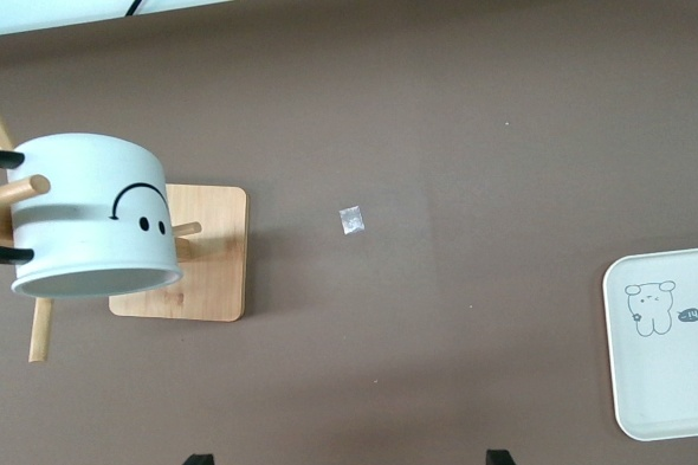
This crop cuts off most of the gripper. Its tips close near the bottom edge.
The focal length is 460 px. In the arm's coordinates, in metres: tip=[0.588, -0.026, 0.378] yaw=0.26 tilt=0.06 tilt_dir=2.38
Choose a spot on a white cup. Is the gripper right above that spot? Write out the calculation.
White cup: at (98, 236)
Going straight down, the gripper lands at: (385, 330)
Offset right in the picture ~ -0.157 m
Offset up in the picture ~ 0.093 m
Picture right, in the arm's axes = (cos(yaw), sin(yaw)) = (cos(0.26), sin(0.26)) = (0.966, 0.257)
Picture up, in the arm's axes = (-sin(yaw), cos(yaw)) = (-0.257, 0.966)
Move = offset right * picture right + offset up * picture up = -0.157 * (0.966, 0.257) + 0.093 * (-0.257, 0.966) = (-0.176, 0.049) m
Target = tip + move = (0.588, -0.026) + (-0.176, 0.049) = (0.412, 0.023) m
Length of the move = sqrt((-0.176)**2 + 0.049**2) = 0.183 m
Lined up (within 0.02 m)? 0.183 >= 0.02, so no
